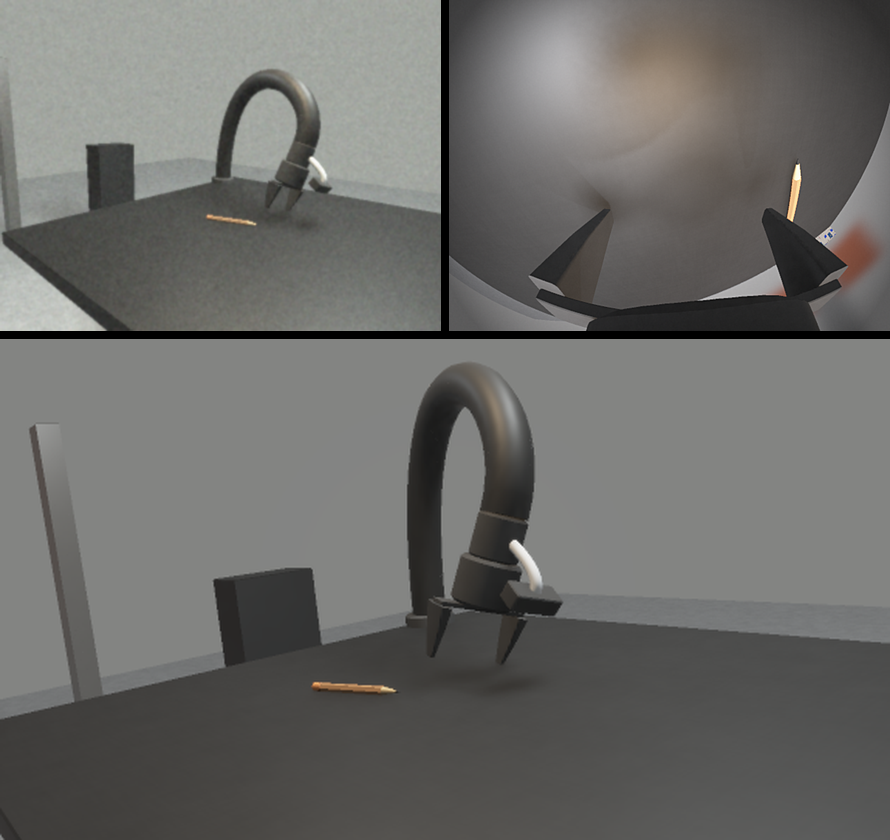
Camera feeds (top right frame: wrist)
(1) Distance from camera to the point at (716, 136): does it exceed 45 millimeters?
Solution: yes
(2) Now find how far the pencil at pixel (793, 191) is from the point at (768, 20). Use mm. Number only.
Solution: 161
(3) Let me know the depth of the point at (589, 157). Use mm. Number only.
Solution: 92
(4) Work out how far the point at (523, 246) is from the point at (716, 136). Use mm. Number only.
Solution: 186
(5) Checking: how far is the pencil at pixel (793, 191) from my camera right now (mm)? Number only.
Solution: 160
